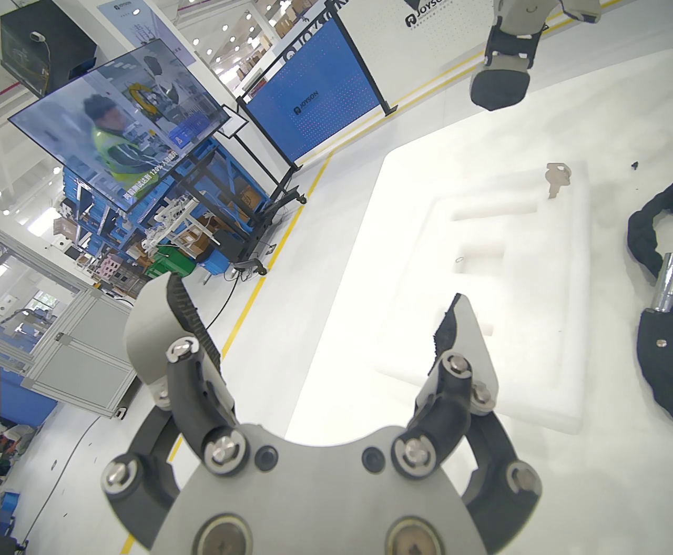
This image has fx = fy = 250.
Give me the depth of the spot at (331, 353). (Unit: centimetres) Answer: 38
i need the depth for the spot at (162, 96)
(Unit: centimetres) Answer: 192
Camera distance of the key located at (557, 179), in centimetres? Answer: 28
